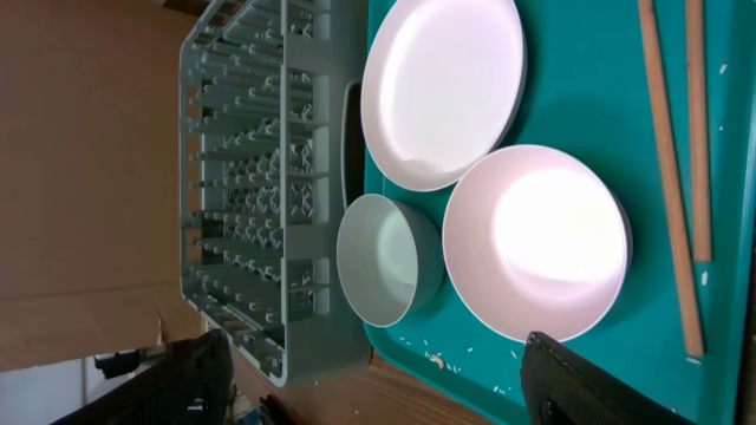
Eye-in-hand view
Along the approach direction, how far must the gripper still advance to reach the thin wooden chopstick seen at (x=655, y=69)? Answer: About 15.4 cm, forward only.
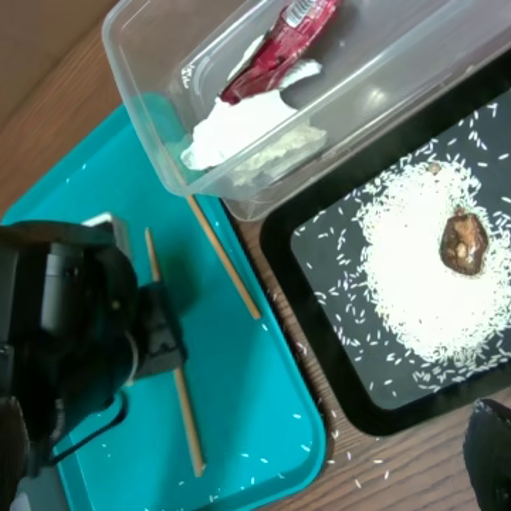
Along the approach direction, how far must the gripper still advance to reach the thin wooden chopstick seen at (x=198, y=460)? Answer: About 23.0 cm, forward only.
